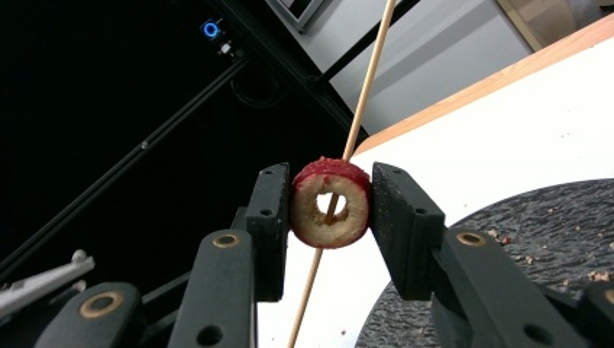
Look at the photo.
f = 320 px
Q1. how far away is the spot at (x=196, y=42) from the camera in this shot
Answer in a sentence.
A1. The spot at (x=196, y=42) sits 1.405 metres from the camera.

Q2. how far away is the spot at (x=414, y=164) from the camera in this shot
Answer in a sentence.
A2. The spot at (x=414, y=164) sits 0.381 metres from the camera.

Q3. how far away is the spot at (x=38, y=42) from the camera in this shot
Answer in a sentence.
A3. The spot at (x=38, y=42) sits 1.085 metres from the camera.

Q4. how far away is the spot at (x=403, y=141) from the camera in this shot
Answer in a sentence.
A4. The spot at (x=403, y=141) sits 0.462 metres from the camera.

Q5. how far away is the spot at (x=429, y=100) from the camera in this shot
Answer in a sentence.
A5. The spot at (x=429, y=100) sits 1.551 metres from the camera.

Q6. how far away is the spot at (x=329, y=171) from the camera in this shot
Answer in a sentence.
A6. The spot at (x=329, y=171) sits 0.101 metres from the camera.

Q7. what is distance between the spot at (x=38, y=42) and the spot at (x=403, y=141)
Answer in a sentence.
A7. The real-world distance between the spot at (x=38, y=42) and the spot at (x=403, y=141) is approximately 1.305 metres.

